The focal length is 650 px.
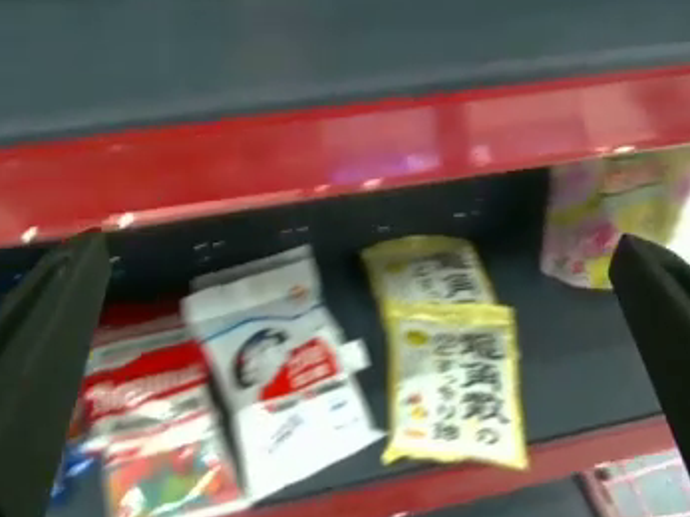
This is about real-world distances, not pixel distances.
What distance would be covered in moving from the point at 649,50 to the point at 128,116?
24.6cm

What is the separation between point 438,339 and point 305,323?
0.464ft

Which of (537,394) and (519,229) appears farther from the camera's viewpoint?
(519,229)

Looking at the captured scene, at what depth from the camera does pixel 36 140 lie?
0.267 meters

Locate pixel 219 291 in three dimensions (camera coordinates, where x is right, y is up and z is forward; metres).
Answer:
(-0.127, -0.035, 0.652)

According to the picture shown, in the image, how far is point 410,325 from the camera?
0.693 m

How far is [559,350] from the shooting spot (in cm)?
70.8

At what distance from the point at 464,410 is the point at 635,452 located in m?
0.194

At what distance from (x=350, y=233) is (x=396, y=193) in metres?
0.071

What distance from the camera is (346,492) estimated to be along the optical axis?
1.914 ft

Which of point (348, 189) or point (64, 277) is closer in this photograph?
point (64, 277)

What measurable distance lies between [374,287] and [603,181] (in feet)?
0.890

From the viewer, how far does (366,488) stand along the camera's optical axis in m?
0.587

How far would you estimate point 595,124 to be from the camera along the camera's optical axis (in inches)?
12.76

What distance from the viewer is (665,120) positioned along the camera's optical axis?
0.333 meters

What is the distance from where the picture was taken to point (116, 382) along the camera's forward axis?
0.602m

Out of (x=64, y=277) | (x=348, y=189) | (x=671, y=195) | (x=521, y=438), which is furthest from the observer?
(x=671, y=195)

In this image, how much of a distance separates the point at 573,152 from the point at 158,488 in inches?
17.40

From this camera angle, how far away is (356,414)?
0.614 metres

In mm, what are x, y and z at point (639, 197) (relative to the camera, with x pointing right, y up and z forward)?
(319, 65, 722)

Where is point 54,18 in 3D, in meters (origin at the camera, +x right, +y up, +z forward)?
(-0.156, 0.129, 0.346)

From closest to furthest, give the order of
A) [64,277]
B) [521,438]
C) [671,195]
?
[64,277] → [521,438] → [671,195]

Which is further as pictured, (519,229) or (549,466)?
(519,229)
